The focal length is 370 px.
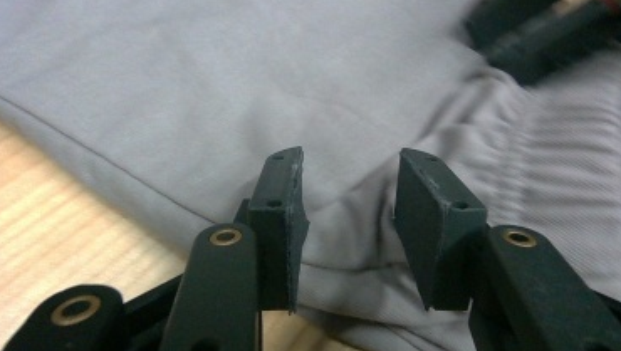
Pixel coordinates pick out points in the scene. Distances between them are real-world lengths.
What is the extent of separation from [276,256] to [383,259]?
3.6 centimetres

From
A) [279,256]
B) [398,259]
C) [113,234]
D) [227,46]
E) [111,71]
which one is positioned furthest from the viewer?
[227,46]

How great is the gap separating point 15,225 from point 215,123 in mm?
71

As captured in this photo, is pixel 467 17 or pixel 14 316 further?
pixel 467 17

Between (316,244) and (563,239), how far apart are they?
7.0 cm

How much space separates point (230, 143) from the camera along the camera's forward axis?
0.126m

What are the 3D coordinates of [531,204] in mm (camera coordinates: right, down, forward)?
(68, 9, 110)

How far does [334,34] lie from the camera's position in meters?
0.175

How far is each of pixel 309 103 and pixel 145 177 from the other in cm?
6.9

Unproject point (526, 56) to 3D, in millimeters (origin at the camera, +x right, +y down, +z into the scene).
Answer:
(78, -43, 129)

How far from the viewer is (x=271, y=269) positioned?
7.7 centimetres

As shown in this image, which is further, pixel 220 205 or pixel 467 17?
pixel 467 17

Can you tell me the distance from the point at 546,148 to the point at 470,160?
1.10 inches

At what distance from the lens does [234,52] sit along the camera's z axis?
0.528 feet

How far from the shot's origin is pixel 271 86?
152 mm

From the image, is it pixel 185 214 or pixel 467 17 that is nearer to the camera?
pixel 185 214

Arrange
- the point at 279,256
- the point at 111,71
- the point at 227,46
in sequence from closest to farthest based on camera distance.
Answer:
the point at 279,256 → the point at 111,71 → the point at 227,46

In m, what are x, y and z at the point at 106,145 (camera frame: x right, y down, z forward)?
(-0.067, -0.010, 0.120)

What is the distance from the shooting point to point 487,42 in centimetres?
16.7

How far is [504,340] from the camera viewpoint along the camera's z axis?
63 mm

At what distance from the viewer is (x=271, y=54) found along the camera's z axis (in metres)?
0.164

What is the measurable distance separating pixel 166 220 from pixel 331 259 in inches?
2.01

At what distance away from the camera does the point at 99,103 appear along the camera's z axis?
0.418ft
